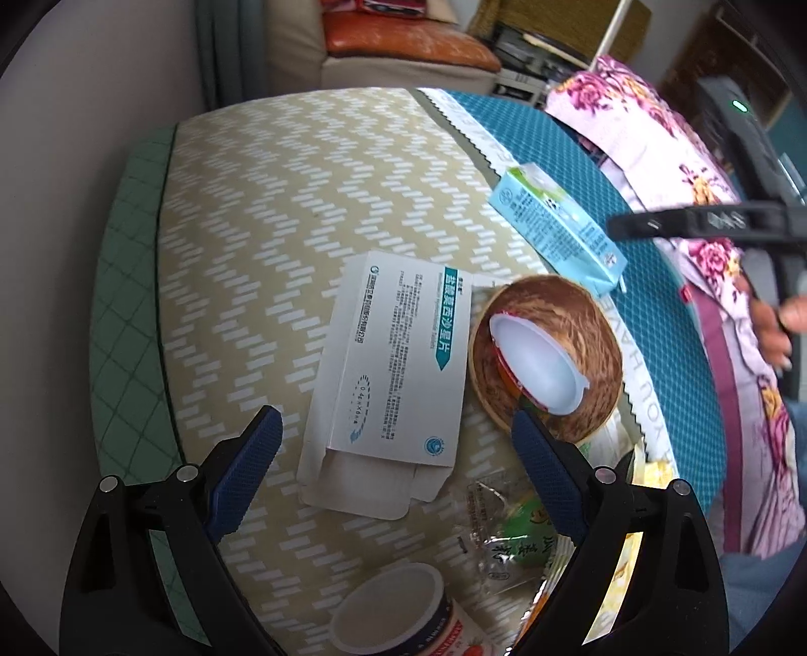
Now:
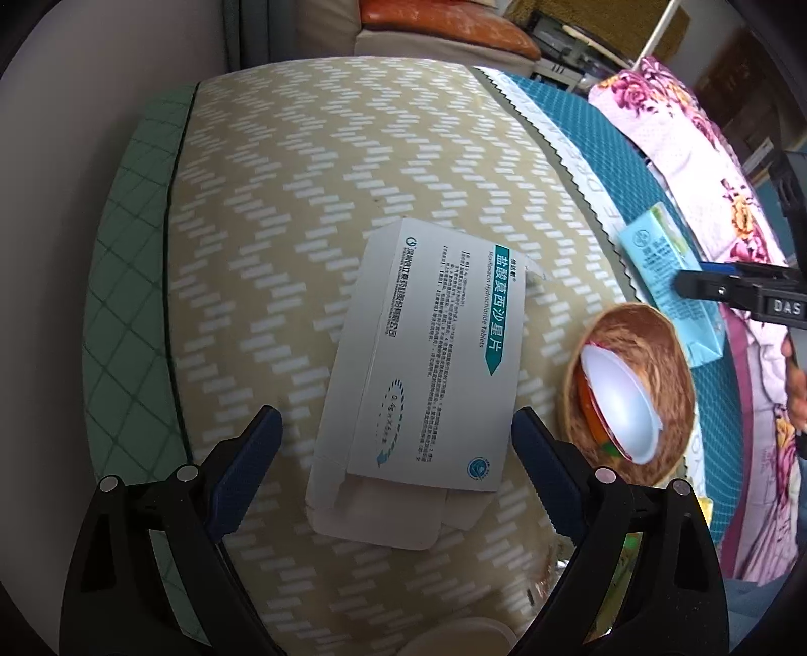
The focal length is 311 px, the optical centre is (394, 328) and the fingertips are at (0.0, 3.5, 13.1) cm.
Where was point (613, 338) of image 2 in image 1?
[528, 309]
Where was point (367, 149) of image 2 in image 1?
[311, 175]
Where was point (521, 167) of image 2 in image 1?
[447, 175]
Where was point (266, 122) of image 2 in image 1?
[232, 158]
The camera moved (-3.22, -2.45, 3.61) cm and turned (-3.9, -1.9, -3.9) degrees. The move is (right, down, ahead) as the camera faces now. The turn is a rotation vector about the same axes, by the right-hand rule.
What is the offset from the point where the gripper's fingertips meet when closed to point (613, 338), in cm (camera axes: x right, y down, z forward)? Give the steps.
Same point in image 1: (528, 309)
Lens distortion: too large to triangulate
Estimated depth ≈ 14.6 cm
Right of the camera ≈ 12.5 cm
Down from the camera ≈ 0.6 cm
Offset = (right, down, depth) − fingertips = (12.5, 0.6, 14.6) − (0.0, 3.5, 13.1) = (12.5, -2.9, 1.5) cm
Between the fingers? no
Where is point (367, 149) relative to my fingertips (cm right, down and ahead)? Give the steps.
Same point in image 1: (311, 175)
Lens distortion: too large to triangulate
Estimated depth ≈ 17.5 cm
Right of the camera ≈ -1.7 cm
Down from the camera ≈ -11.5 cm
Offset = (right, down, depth) − fingertips = (-1.7, -11.5, 17.5) − (0.0, 3.5, 13.1) = (-1.7, -15.0, 4.4) cm
Between the fingers? no
